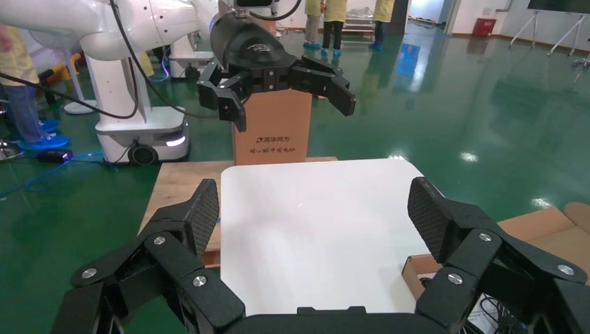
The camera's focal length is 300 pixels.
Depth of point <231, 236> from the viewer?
Approximately 68 centimeters.
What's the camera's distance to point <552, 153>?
About 256 centimeters from the camera.
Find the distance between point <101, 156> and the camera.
It's about 232 centimeters away.
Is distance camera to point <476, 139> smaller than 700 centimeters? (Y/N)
Y
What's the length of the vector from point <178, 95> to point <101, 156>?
approx 154 centimeters
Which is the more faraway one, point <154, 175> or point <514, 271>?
Point <154, 175> sits farther back.
